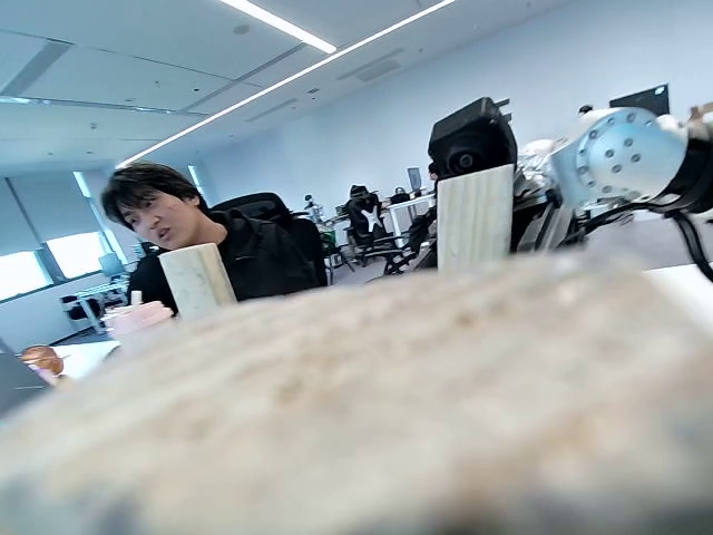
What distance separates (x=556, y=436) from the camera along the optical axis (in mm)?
78

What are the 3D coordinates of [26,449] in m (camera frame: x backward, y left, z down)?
(-0.091, 0.093, 0.043)

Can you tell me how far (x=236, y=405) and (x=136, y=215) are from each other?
99.2 cm

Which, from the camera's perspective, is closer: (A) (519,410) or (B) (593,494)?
(B) (593,494)

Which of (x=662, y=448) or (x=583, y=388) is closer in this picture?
(x=662, y=448)

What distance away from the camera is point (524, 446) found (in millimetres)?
77

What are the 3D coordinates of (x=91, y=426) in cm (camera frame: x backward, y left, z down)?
(-9.7, 7.9, 3.8)

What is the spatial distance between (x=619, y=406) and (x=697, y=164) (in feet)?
0.778

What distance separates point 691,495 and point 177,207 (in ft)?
3.404

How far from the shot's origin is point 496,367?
0.106 metres

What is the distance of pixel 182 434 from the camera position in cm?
8.9

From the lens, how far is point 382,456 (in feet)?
0.240

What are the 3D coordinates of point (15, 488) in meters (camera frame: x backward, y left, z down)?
(-0.078, 0.084, 0.047)

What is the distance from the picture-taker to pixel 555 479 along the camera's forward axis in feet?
0.216

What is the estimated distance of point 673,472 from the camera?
63 mm

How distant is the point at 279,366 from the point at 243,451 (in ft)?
0.122

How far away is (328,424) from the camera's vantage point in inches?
3.35

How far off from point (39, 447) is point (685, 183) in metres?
0.355

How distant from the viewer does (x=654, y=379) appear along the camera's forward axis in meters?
0.093

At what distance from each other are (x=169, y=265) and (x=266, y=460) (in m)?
0.230

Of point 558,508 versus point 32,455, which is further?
point 32,455
